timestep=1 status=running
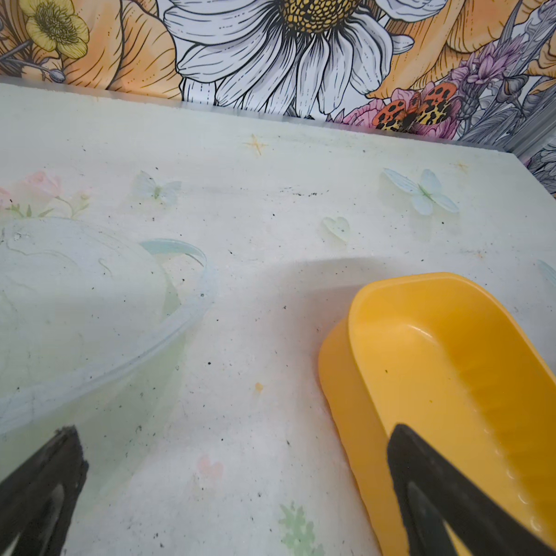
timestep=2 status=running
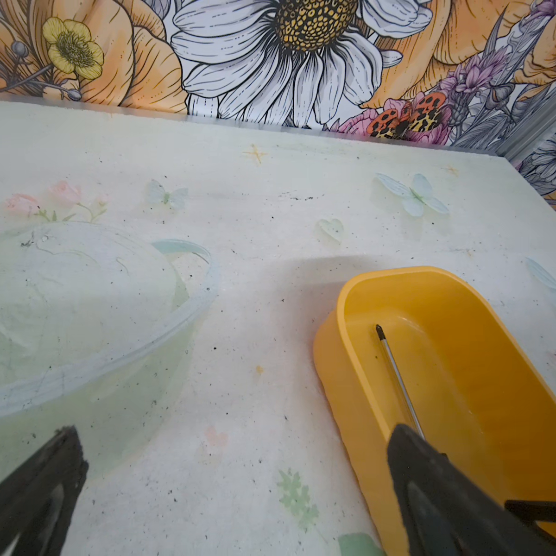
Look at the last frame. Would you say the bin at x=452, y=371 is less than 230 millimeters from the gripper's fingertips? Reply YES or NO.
NO.
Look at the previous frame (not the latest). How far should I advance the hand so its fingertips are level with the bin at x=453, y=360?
161 millimeters.
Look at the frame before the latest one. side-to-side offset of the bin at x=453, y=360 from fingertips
Right by 204 millimeters.
